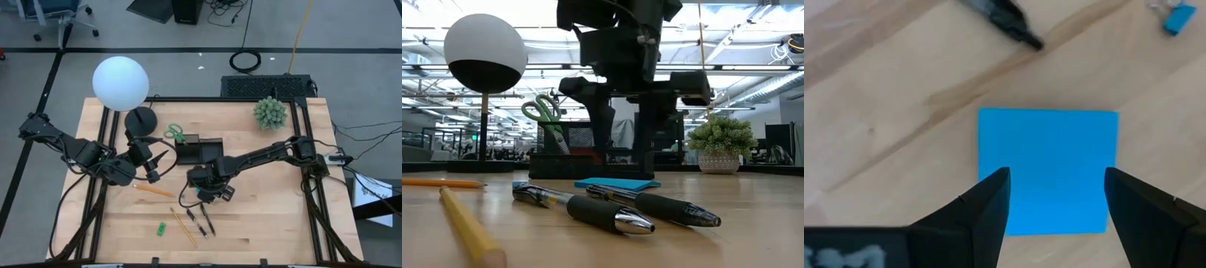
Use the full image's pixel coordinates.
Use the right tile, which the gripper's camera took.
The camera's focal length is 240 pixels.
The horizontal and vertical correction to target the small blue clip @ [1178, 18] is 6.7 centimeters right and 7.0 centimeters up.
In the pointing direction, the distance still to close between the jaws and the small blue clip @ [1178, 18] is 4.6 centimeters.
